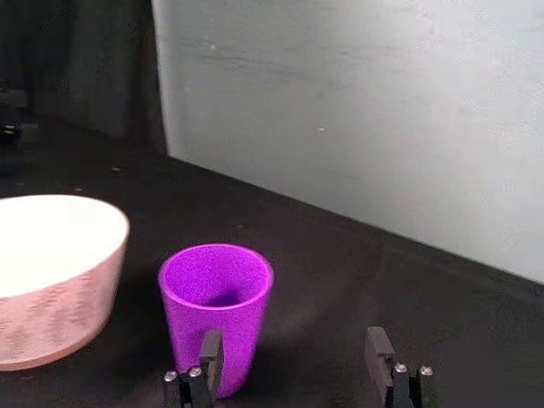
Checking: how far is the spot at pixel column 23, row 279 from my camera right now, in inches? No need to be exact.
11 in.
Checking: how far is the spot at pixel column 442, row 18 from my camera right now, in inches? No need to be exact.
24 in.
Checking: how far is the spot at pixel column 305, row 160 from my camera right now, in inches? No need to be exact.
33 in.
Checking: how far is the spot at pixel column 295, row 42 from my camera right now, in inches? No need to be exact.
30 in.
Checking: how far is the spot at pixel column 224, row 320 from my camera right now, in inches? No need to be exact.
8 in.
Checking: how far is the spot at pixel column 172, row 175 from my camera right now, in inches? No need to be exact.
22 in.
